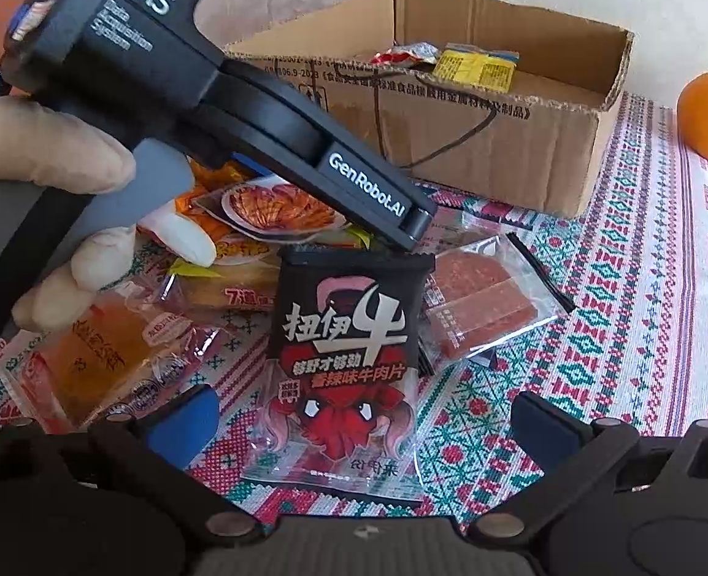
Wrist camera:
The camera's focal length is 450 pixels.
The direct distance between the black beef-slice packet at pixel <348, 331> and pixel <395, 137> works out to 5.5 inches.
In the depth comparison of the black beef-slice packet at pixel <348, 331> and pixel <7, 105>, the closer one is pixel <7, 105>.
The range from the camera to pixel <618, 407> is 6.1 inches.
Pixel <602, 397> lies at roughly 6.2 inches from the camera.
